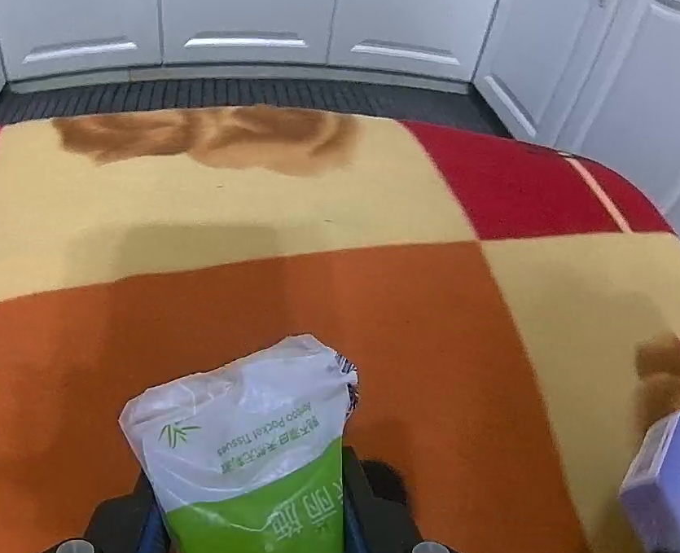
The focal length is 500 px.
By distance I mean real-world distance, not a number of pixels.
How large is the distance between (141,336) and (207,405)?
0.10 m

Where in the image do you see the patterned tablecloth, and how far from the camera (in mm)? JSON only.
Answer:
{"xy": [177, 265], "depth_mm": 209}

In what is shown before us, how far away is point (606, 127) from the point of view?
948mm

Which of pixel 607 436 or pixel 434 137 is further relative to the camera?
pixel 434 137

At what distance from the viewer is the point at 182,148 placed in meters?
0.26

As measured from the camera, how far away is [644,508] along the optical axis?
0.422 feet

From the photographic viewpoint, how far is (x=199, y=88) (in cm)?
127.1

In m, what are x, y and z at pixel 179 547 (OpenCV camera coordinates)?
(-0.029, 0.051, 0.081)

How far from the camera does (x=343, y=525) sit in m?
0.09

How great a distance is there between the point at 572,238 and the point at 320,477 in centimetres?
24.4

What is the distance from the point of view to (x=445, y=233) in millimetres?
255

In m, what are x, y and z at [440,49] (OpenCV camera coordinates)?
(0.319, -0.680, 1.379)

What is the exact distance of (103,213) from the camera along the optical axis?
0.727 ft

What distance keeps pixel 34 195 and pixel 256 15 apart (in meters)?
1.18

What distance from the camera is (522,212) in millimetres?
283

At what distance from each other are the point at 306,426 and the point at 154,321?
0.371 ft

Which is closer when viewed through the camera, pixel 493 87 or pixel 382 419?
pixel 382 419

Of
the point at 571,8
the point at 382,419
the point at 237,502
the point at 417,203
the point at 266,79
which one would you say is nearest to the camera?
the point at 237,502
